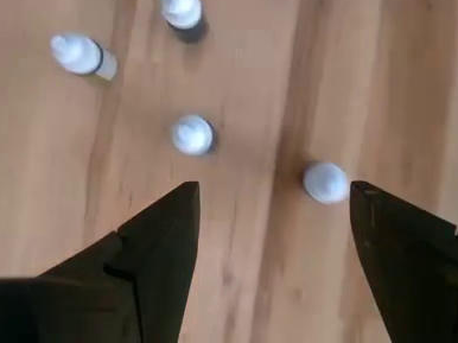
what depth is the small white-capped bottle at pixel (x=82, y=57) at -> 17.2 centimetres.
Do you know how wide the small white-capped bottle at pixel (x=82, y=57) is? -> 1.7 centimetres.
